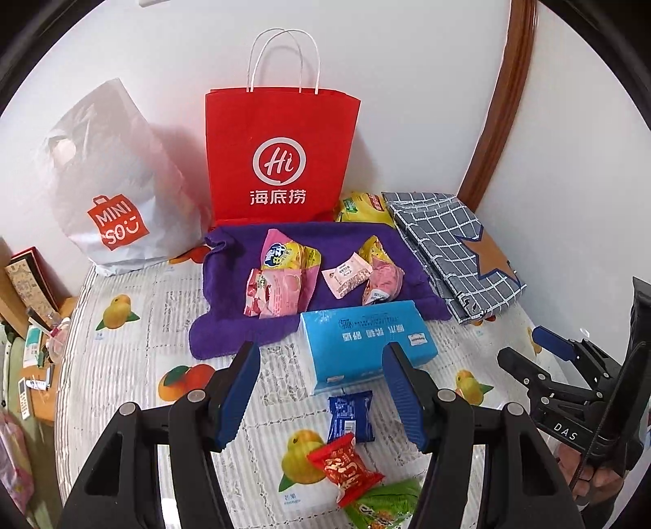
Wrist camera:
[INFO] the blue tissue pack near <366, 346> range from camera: 26.3 cm.
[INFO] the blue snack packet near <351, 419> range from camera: 24.2 cm.
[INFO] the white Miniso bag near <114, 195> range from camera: 24.4 cm.
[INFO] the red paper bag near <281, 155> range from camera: 34.8 cm.
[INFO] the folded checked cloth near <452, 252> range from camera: 47.7 cm.
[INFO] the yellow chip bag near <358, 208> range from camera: 49.8 cm.
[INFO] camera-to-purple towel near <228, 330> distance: 27.9 cm.
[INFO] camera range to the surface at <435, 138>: 50.1 cm.
